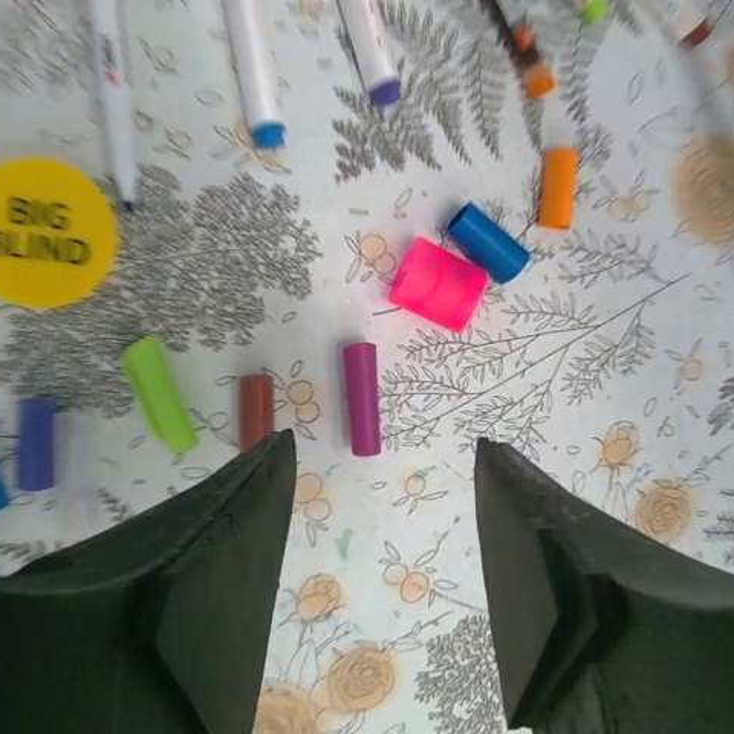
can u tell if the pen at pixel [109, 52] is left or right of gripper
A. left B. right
A
